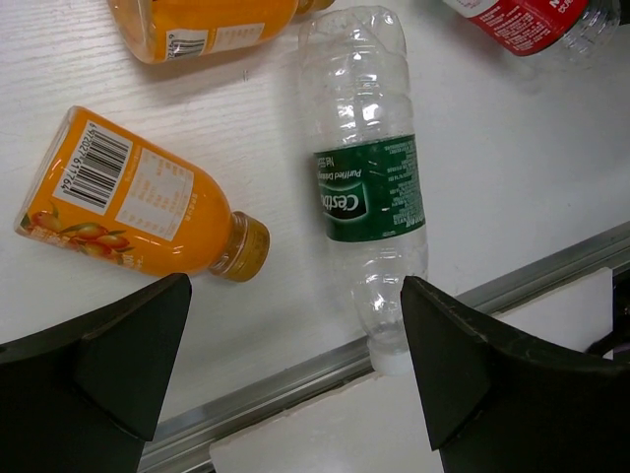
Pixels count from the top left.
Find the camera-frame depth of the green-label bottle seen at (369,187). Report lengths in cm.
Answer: About 21.6 cm
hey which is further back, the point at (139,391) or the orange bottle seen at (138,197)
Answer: The orange bottle seen at (138,197)
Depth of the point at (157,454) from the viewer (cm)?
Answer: About 26.8 cm
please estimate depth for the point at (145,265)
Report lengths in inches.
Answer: About 7.2 in
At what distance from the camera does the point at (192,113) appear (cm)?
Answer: About 23.0 cm
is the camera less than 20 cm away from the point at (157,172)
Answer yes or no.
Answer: Yes
